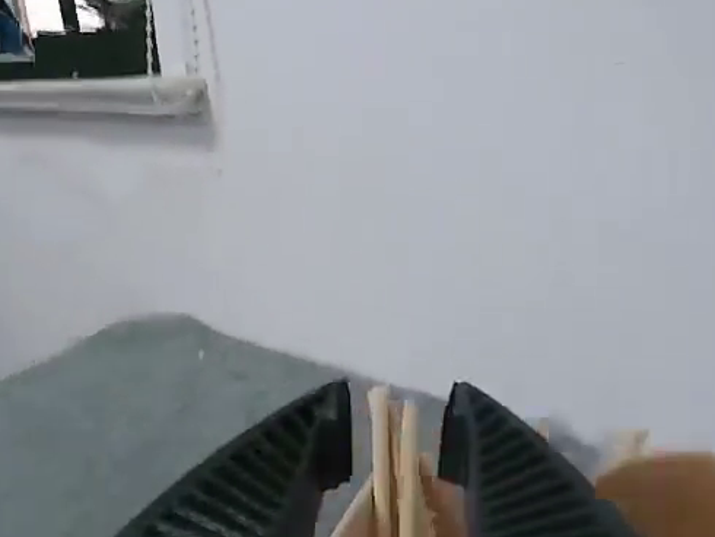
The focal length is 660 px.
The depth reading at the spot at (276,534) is 0.09 m.
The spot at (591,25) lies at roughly 0.38 m from the camera.
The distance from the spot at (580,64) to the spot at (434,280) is 0.19 m.
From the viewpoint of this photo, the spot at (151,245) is 0.69 m away.
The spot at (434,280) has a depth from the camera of 0.51 m.
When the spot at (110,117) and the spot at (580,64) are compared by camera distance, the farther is the spot at (110,117).
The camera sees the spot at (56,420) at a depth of 0.53 m.
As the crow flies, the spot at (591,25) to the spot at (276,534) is 0.37 m.
